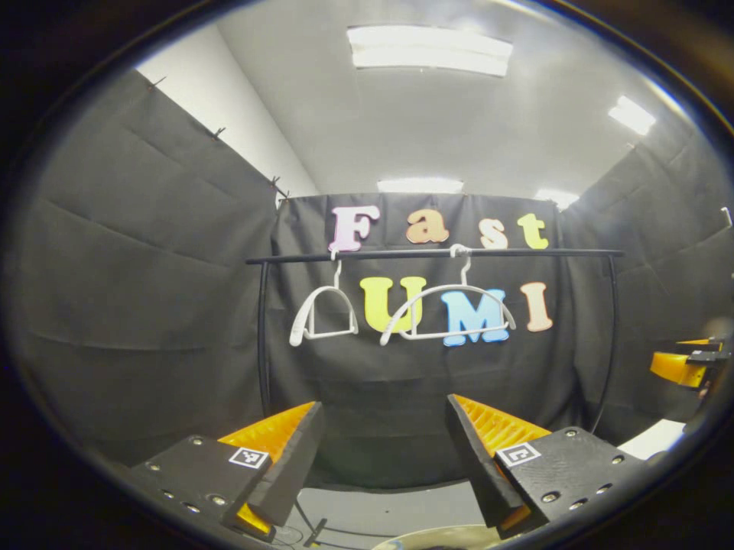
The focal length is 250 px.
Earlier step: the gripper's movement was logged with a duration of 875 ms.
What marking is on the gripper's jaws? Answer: Black and white square tags
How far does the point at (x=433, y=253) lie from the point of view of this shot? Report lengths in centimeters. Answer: Looks like 48.7 cm.
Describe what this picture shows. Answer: Through a fisheye view, a gripper with black and orange fingers faces a dark rack holding two pale hangers, with colourful letters spelling "Fast UMI" on the black cloth behind.
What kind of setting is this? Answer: It is an indoor space enclosed by black cloth, with ceiling lights above.
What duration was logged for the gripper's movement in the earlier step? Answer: 875 ms
